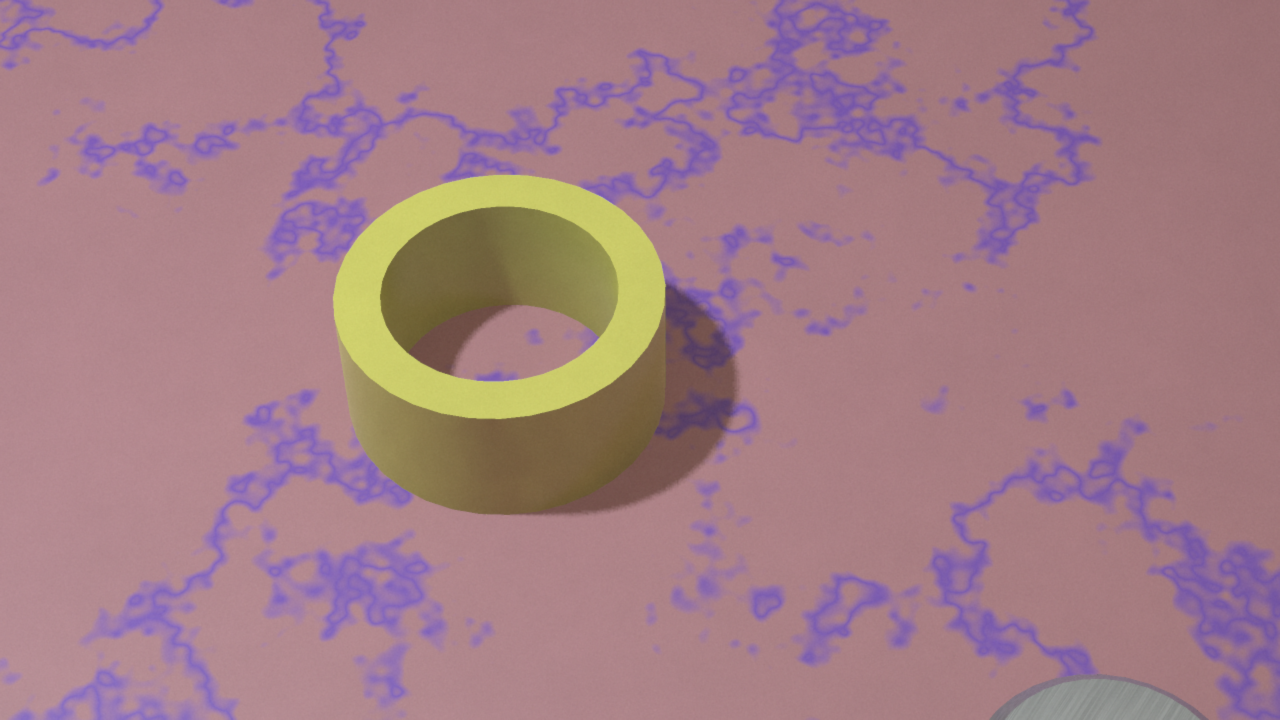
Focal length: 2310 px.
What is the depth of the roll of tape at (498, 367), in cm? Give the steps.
Real span ~ 11.5 cm
Edges: (498, 175), (498, 514)
Span in pixels = 514 - 175 = 339 px
Distance = focal length * real span / span in pixels = 2310 * 11.5 / 339 = 78.4 cm
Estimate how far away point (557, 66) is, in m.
0.878
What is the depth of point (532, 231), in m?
0.769
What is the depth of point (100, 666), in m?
0.702
